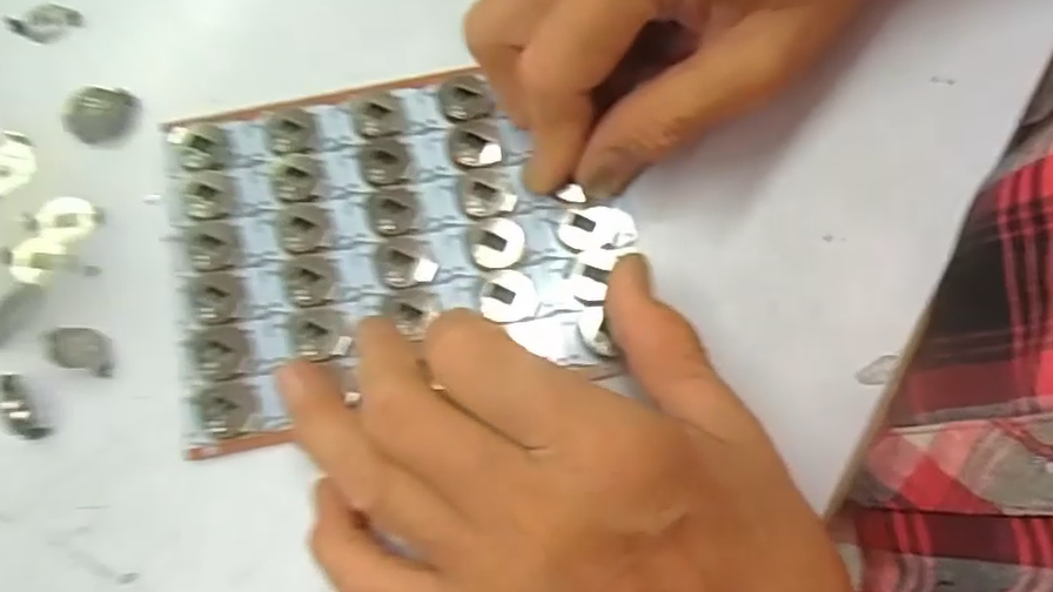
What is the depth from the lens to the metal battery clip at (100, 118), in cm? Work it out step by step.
Edges: (62, 113), (137, 113)
Actual size parallel to the image plane ~ 2.6 cm
Size in pixels = 137 - 62 = 75 px
Focal length ~ 770 px
Depth = focal length * actual size / size in pixels = 770 * 2.6 / 75 = 26.7 cm
